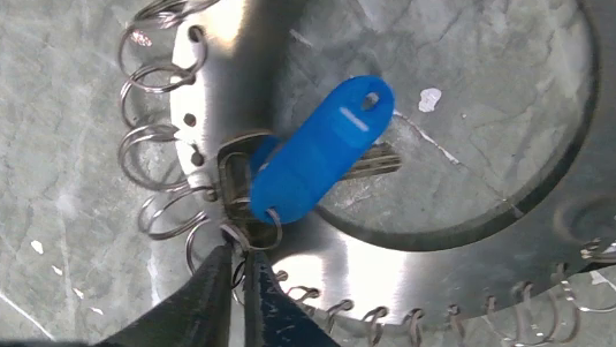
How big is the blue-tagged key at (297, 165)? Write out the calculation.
Physical span ≈ 5.0 cm
Endpoints: (253, 213), (379, 78)
Span in the image = √((379 − 253)² + (213 − 78)²) = 185 px
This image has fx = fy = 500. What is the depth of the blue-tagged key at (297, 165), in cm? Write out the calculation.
Depth = focal length × physical span / span in the image = 500 × 5.0 / 185 = 13.5 cm
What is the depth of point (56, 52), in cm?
13.6
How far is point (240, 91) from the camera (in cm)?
13.7
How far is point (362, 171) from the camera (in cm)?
14.4
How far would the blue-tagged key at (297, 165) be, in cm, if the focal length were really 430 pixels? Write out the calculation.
Depth = focal length × physical span / span in the image = 430 × 5.0 / 185 = 11.6 cm
